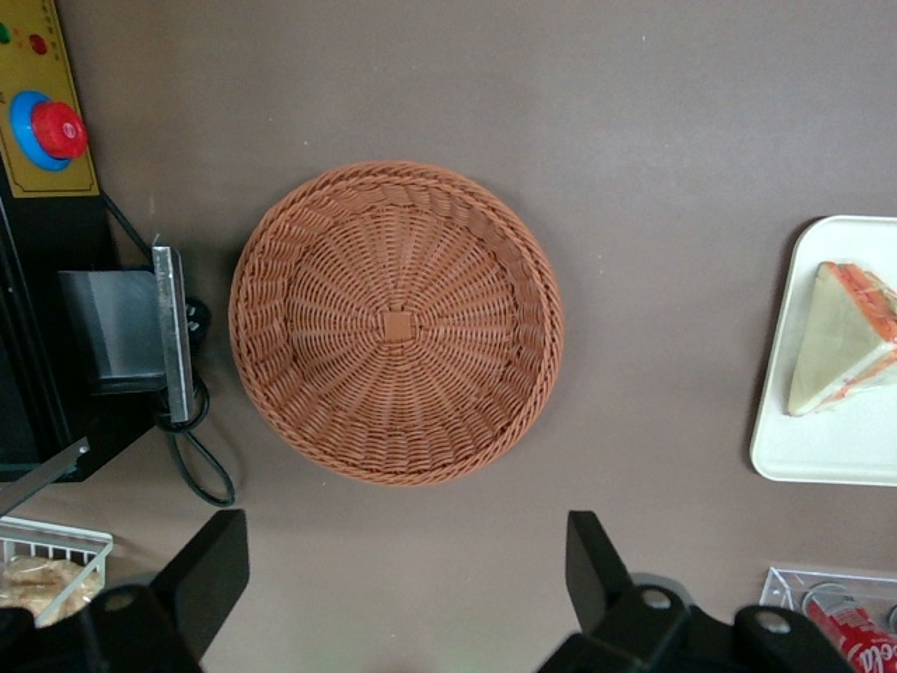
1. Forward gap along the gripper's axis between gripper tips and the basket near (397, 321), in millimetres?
365 mm.
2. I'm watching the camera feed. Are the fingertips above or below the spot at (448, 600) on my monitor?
Above.
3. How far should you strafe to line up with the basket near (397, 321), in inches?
Left 1.5 in.
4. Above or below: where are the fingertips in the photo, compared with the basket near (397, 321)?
Below.
